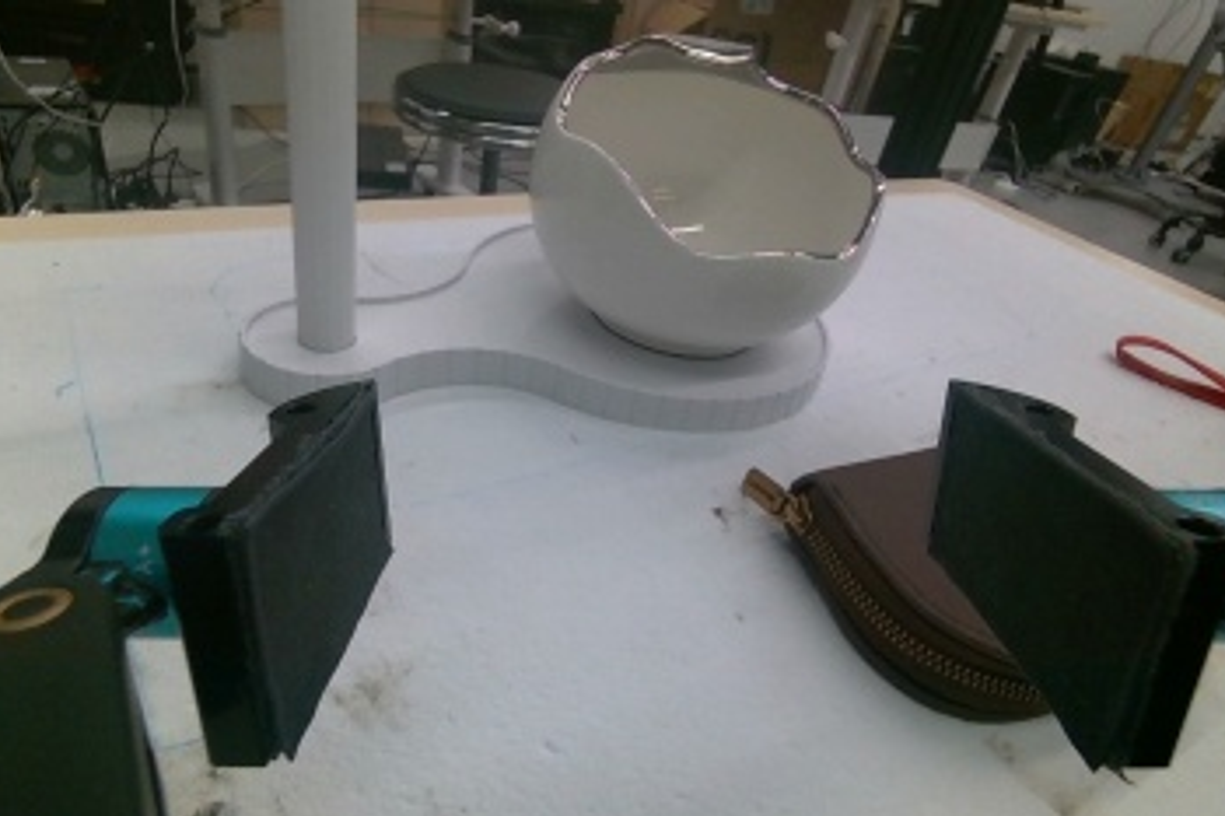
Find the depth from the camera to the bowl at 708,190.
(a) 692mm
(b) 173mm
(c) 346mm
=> (c) 346mm
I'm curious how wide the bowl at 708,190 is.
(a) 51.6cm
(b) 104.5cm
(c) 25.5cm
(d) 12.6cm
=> (d) 12.6cm
